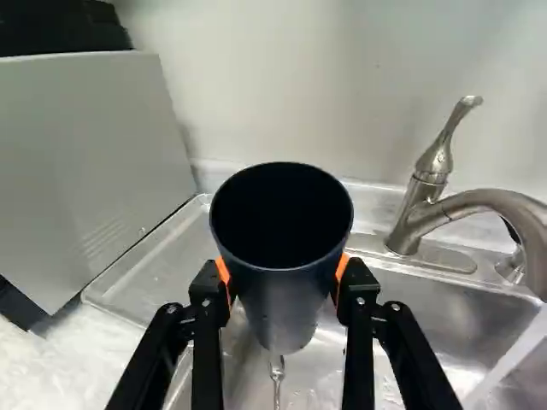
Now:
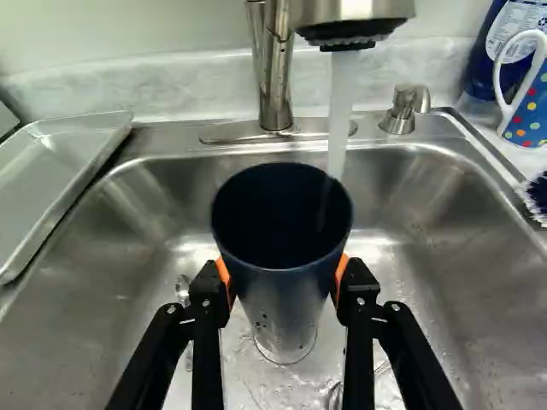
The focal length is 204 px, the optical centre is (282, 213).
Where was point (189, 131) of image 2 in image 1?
hidden
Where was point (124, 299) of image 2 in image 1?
[237, 361]
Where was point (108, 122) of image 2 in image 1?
hidden
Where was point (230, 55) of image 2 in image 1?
[368, 186]
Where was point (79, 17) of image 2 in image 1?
[269, 142]
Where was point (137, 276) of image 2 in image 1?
[248, 340]
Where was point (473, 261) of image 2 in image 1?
out of view
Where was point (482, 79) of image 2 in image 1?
out of view
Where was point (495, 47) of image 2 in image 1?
out of view
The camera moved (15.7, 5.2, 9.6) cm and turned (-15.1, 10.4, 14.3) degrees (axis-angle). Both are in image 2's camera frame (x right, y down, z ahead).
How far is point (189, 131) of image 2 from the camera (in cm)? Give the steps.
In image 1: hidden, so can't triangulate
Depth ≈ 35.9 cm
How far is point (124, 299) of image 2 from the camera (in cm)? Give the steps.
In image 1: (237, 361)
Lens distortion: small
Corrected for the turn = (237, 361) rotated by (15.1, -10.4, -14.3) degrees = (235, 305)
Disparity in x = 235 - 124 = 111 px
Pixels from centre = 235 - 282 = -47 px
Depth = (focal length × move right - pixels from centre × move ahead) / disparity = (204 × 15.7 - (-47) × 9.6) / 111 = (3202.8 - (-451.2)) / 111 = 3654 / 111 = 32.9 cm
